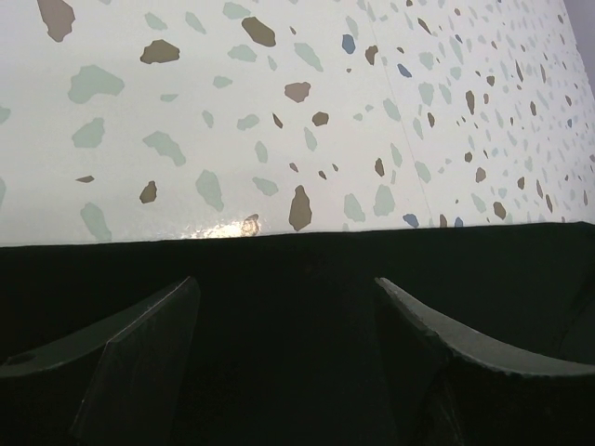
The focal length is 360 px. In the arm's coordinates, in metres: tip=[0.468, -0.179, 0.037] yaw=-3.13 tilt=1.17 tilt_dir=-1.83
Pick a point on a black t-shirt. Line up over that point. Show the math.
Black t-shirt: pixel (521, 269)
Spot straight below the gripper: (254, 290)
Offset right in the picture ≈ 0.255 m
Offset up in the picture ≈ 0.027 m
Picture right, in the arm's axes = (cos(yaw), sin(yaw)) = (cos(-3.13), sin(-3.13)) = (-1.000, -0.012)
Picture up, in the arm's axes = (-sin(yaw), cos(yaw)) = (0.012, -1.000)
Move = offset right × picture right + offset up × picture up = 0.255 × (-1.000, -0.012) + 0.027 × (0.012, -1.000) = (-0.255, -0.030) m
Target = tip + move = (0.468, -0.179) + (-0.255, -0.030) = (0.213, -0.209) m
Distance to move = √((-0.255)² + (-0.030)²) = 0.257 m
Lined up to begin with (within 0.02 m)? 0.257 ≥ 0.02, so no
